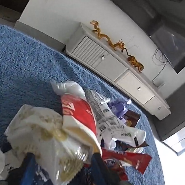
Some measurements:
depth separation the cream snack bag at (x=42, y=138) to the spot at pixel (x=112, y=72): 1.50 m
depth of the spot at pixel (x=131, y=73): 1.64 m
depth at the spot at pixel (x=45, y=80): 0.25 m
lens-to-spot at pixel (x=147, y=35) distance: 1.60 m
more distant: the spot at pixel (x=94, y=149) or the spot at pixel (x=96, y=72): the spot at pixel (x=96, y=72)
